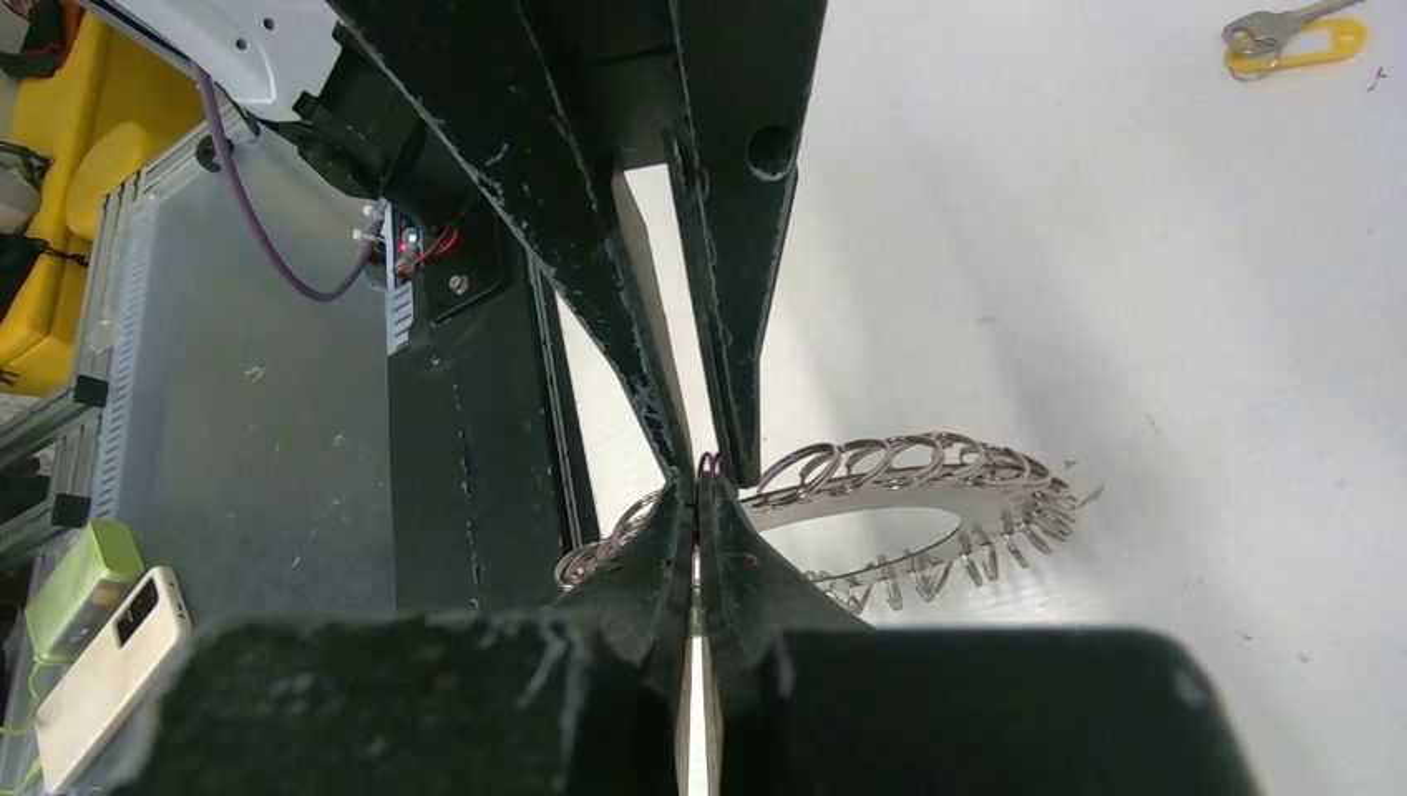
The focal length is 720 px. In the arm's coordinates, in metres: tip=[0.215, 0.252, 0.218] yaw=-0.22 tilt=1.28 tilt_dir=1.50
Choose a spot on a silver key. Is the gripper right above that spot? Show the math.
Silver key: at (1258, 33)
Where the gripper would land: (897, 586)
Error right in the picture ≈ 0.184 m
Error up in the picture ≈ 0.236 m
Picture right, in the arm's axes = (cos(yaw), sin(yaw)) = (cos(-0.22), sin(-0.22)) = (0.976, -0.218)
Picture up, in the arm's axes = (-sin(yaw), cos(yaw)) = (0.218, 0.976)
Move = error right × picture right + error up × picture up = 0.184 × (0.976, -0.218) + 0.236 × (0.218, 0.976) = (0.231, 0.190) m
New position = tip + move = (0.215, 0.252) + (0.231, 0.190) = (0.446, 0.442) m
Length of the move = √(0.231² + 0.190²) = 0.299 m
Lined up (within 0.02 m)? 0.299 ≥ 0.02, so no
